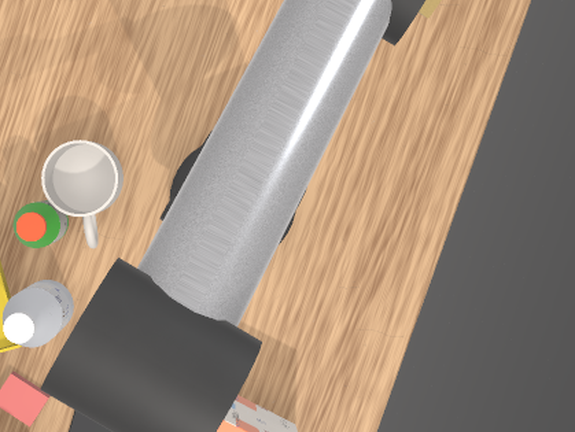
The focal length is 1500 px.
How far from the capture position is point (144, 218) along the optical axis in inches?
65.89

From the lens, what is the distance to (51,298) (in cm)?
153.5

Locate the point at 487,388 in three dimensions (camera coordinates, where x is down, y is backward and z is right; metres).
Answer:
(0.202, -1.758, 0.233)

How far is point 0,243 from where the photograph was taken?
65.67 inches

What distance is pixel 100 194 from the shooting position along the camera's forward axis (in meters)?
1.667

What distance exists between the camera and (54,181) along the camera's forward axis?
166.4cm

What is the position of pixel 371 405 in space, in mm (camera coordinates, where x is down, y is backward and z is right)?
(213, -1691, 94)

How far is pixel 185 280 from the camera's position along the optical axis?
1.020 m

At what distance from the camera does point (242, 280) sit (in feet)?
3.425

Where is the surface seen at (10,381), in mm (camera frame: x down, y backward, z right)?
(185, -1653, -309)

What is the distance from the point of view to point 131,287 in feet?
3.278

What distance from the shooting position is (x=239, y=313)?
1047mm
